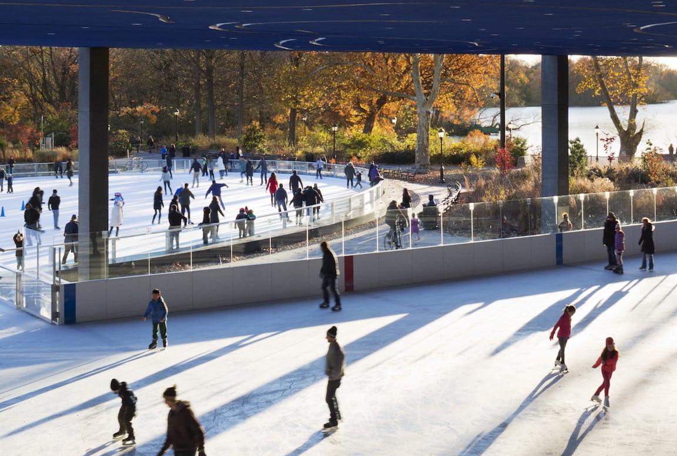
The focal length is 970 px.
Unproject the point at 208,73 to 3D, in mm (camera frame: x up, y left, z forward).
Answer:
(11691, 9739, 74351)

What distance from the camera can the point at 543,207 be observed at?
22.7 meters

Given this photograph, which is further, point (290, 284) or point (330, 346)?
point (290, 284)

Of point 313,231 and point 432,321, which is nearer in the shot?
point 432,321

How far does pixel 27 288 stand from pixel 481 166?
33.1m

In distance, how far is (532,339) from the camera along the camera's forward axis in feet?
51.2

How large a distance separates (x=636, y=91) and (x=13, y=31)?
31771 mm

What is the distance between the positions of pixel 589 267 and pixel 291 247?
728 cm

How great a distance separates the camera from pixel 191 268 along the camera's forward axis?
18.9 metres

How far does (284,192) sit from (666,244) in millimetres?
16404

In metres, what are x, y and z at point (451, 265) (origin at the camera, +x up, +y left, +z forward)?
(-0.83, -2.49, 21.31)

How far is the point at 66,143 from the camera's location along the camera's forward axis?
67.7 metres

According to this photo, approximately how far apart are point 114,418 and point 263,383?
2173mm

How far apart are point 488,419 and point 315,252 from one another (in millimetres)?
8679

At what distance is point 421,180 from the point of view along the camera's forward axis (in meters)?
45.4

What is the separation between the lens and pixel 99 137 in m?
24.3

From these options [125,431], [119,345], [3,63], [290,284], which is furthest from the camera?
[3,63]

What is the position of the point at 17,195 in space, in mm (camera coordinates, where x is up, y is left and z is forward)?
(1427, 13494, 42762)

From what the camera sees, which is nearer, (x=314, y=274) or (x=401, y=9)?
(x=401, y=9)

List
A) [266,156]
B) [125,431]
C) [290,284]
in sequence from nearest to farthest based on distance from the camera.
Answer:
[125,431] < [290,284] < [266,156]

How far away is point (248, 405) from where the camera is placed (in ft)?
41.6

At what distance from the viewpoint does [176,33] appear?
2272 cm

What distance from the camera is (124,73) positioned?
81498 mm
